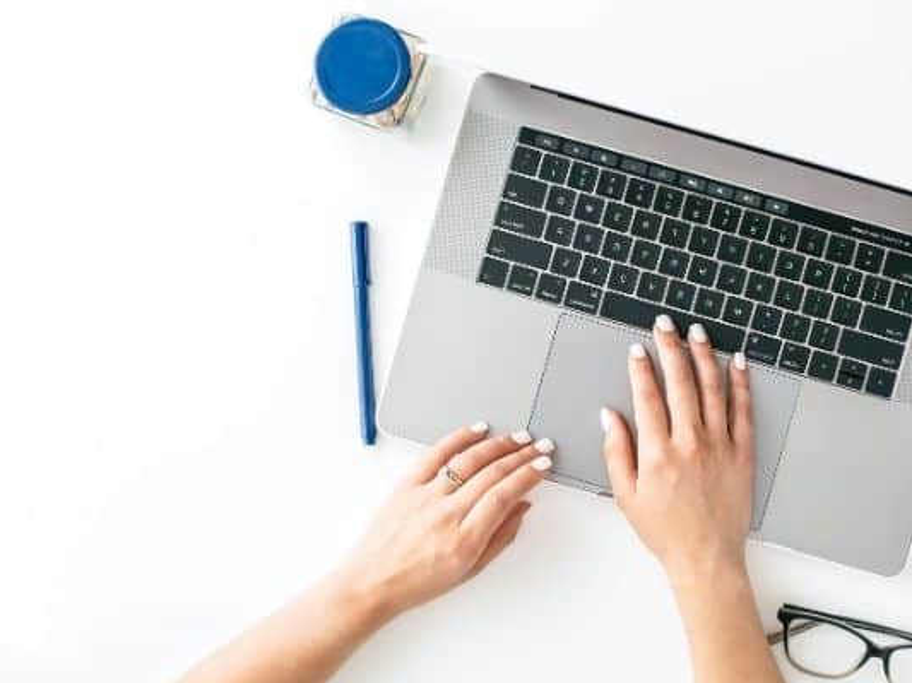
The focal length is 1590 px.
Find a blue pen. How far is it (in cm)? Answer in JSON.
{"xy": [363, 331], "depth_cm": 102.4}
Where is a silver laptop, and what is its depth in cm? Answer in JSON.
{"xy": [712, 261], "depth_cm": 101.0}
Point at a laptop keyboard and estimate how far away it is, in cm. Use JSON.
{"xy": [707, 262], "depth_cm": 100.9}
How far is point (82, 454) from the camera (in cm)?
103.9
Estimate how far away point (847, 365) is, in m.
1.01
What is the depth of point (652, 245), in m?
1.01
